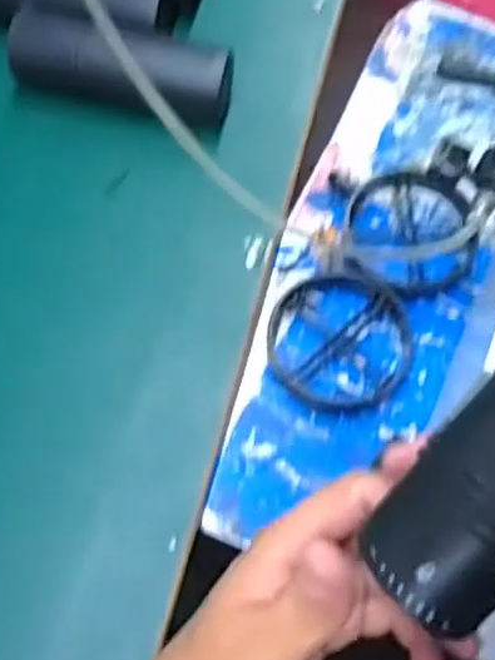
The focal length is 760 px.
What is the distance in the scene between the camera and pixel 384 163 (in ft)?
2.00

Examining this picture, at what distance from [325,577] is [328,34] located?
51.1 cm

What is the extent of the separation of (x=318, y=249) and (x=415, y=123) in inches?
5.96

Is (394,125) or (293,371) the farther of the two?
(394,125)

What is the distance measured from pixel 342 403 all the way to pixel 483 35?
0.38m

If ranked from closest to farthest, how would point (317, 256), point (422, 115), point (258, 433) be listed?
1. point (258, 433)
2. point (317, 256)
3. point (422, 115)

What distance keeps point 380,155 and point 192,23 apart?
7.91 inches

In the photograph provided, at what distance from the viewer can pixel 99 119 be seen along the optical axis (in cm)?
58.7

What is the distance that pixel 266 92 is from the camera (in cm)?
62.2

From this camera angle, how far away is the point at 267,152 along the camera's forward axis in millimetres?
584

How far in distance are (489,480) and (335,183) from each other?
36.7 cm

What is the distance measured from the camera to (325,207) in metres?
0.59

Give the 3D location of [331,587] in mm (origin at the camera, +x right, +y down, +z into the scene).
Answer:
(29, 89, 266)

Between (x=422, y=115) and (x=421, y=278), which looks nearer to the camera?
(x=421, y=278)

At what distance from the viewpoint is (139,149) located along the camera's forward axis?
23.29 inches

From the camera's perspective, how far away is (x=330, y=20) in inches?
25.52

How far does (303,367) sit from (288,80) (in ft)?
0.83

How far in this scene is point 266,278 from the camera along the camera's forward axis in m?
0.56

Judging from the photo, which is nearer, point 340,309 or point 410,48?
point 340,309

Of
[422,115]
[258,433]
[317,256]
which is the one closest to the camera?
[258,433]

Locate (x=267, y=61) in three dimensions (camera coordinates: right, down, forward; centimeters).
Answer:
(1.7, -22.8, 63.7)

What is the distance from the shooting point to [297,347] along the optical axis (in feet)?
1.75

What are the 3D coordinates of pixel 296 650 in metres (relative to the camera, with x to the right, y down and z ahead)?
(0.018, 0.118, 0.284)
